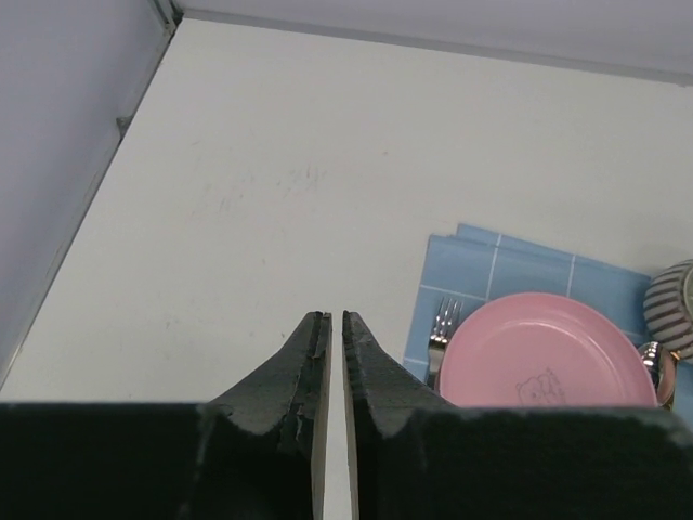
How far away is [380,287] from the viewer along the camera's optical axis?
1.727 ft

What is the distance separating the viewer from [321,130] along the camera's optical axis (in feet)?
2.009

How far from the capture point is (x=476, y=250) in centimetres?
53.2

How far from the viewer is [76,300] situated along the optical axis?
54.6 centimetres

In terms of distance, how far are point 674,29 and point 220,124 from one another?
55.0 centimetres

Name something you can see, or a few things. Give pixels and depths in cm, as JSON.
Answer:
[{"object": "plate", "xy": [541, 347], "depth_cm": 48.0}]

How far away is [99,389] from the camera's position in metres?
0.504

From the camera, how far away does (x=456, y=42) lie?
62.1cm

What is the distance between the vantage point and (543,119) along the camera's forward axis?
1.948 feet

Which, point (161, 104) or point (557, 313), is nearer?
point (557, 313)

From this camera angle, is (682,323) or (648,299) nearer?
(682,323)

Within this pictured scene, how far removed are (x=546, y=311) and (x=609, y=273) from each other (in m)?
0.091

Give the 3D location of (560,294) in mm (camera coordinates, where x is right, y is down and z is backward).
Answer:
(229, 37, -505)

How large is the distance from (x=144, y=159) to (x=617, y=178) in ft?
1.940

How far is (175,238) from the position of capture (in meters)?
0.568

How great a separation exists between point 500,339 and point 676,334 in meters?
0.155

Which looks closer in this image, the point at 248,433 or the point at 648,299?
the point at 248,433

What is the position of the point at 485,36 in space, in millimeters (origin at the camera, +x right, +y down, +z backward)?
(177, -285, -599)
